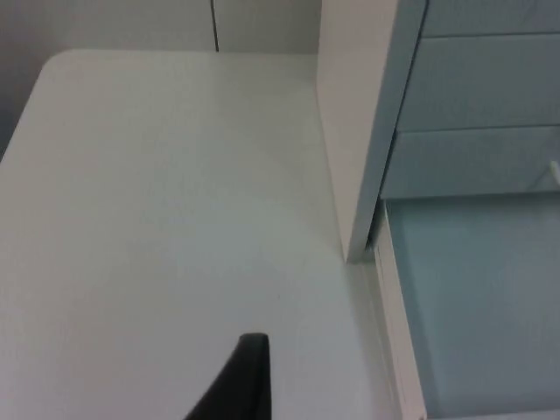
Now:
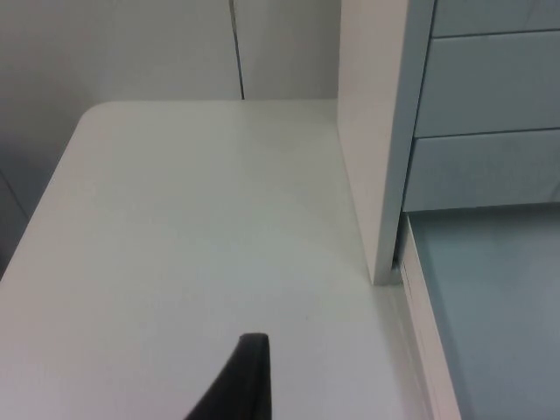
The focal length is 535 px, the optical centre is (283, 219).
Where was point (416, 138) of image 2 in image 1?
[399, 132]
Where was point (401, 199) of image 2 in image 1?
[379, 186]
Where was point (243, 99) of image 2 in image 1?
[218, 51]
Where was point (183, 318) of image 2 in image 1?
[154, 295]
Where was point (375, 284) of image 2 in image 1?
[348, 262]
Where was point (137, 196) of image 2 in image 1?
[105, 158]
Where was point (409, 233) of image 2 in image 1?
[385, 220]
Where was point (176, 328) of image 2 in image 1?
[147, 305]
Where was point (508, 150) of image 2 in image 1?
[491, 146]
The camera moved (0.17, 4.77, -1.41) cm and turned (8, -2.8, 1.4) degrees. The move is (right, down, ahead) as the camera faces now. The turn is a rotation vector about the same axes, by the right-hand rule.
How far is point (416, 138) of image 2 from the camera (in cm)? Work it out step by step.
Same point in image 1: (399, 132)
Lens distortion: small
With the camera's turn undone = (399, 132) rotated by (-8, 2.8, -1.4) degrees = (424, 204)
Parallax in y = 204 - 138 = 66 px
Pixels from centre = 204 - 219 = -15 px
Depth = (focal length * move down - pixels from centre * move ahead) / parallax = (535 * 4.77 - (-15) * (-1.41)) / 66 = (2551.95 - 21.15) / 66 = 2530.8 / 66 = 38.3 cm
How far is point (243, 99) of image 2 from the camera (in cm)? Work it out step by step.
Same point in image 1: (218, 51)
Lens distortion: small
With the camera's turn undone = (218, 51) rotated by (-8, 2.8, -1.4) degrees = (243, 132)
Parallax in y = 132 - 99 = 33 px
Pixels from centre = 132 - 219 = -87 px
Depth = (focal length * move down - pixels from centre * move ahead) / parallax = (535 * 4.77 - (-87) * (-1.41)) / 33 = (2551.95 - 122.67) / 33 = 2429.28 / 33 = 73.6 cm
